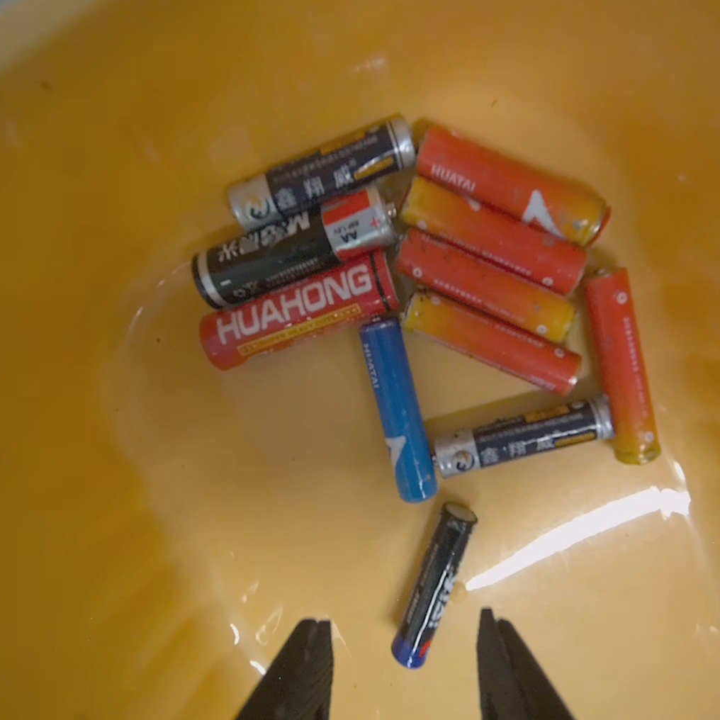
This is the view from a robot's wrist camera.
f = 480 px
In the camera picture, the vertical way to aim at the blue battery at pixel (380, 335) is up.
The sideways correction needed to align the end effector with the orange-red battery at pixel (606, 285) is 44 mm to the right.
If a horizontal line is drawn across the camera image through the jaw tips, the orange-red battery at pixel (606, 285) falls above it.
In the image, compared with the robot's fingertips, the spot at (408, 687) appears lower.
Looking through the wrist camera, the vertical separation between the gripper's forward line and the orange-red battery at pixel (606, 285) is 54 mm up.
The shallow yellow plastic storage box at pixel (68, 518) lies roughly 82 mm from the fingertips.
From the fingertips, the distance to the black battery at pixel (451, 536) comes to 29 mm.
